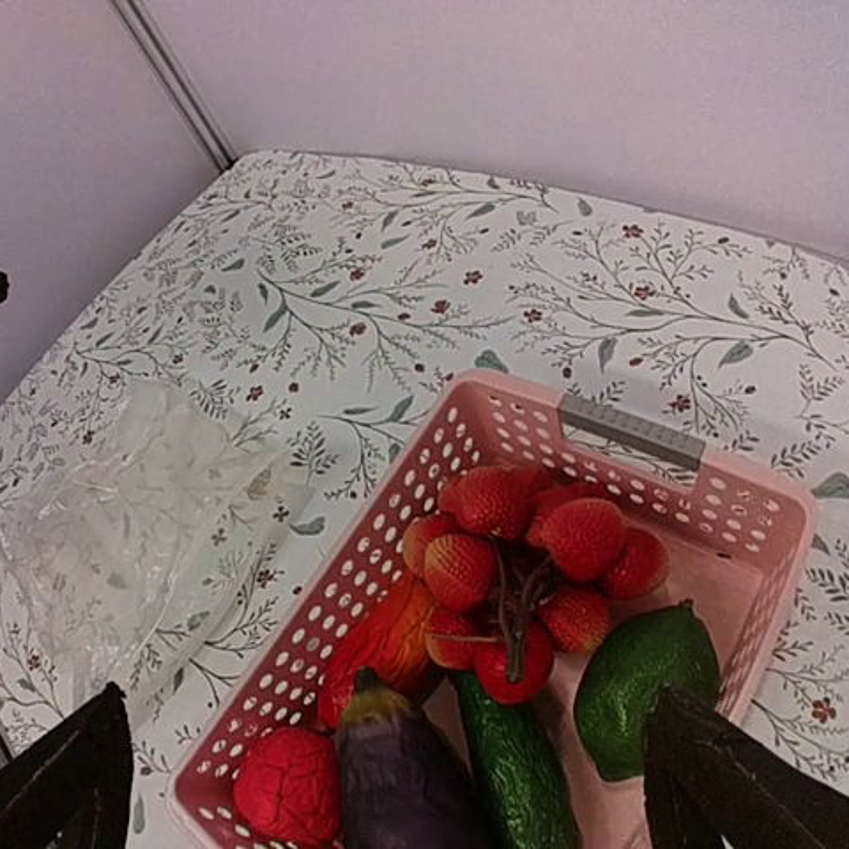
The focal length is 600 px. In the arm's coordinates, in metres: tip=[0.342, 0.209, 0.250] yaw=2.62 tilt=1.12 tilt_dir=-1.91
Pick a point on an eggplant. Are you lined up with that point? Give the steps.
Eggplant: pixel (407, 796)
Where the gripper would land if it went straight down: (533, 773)
Error right in the image ≈ -0.052 m
Error up in the image ≈ -0.007 m
Image right, in the arm's axes = (cos(yaw), sin(yaw)) = (cos(2.62), sin(2.62)) = (-0.867, 0.498)
Image up, in the arm's axes = (-sin(yaw), cos(yaw)) = (-0.498, -0.867)
Move = error right * image right + error up * image up = -0.052 * (-0.867, 0.498) + (-0.007) * (-0.498, -0.867) = (0.049, -0.020) m
Target = tip + move = (0.342, 0.209) + (0.049, -0.020) = (0.391, 0.189) m
Length of the move = sqrt(0.049^2 + (-0.020)^2) = 0.053 m
Lined up (within 0.02 m)? 0.053 >= 0.02, so no
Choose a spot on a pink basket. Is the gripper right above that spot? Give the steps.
Pink basket: pixel (734, 531)
Where the gripper would land if it went straight down: (533, 773)
Error right in the image ≈ 0.123 m
Error up in the image ≈ 0.105 m
Image right, in the arm's axes = (cos(yaw), sin(yaw)) = (cos(2.62), sin(2.62)) = (-0.867, 0.498)
Image up, in the arm's axes = (-sin(yaw), cos(yaw)) = (-0.498, -0.867)
Move = error right * image right + error up * image up = 0.123 * (-0.867, 0.498) + 0.105 * (-0.498, -0.867) = (-0.159, -0.030) m
Target = tip + move = (0.342, 0.209) + (-0.159, -0.030) = (0.183, 0.179) m
Length of the move = sqrt((-0.159)^2 + (-0.030)^2) = 0.162 m
Lined up (within 0.02 m)? 0.162 >= 0.02, so no
